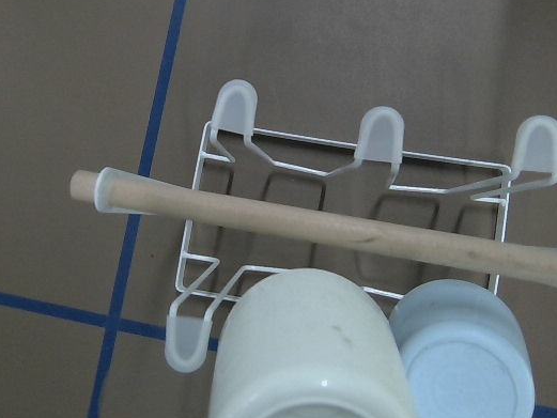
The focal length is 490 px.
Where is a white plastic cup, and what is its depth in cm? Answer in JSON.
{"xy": [309, 371], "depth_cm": 12.6}
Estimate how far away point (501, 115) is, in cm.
37.0
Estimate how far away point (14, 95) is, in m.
0.41
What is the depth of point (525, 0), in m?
0.38
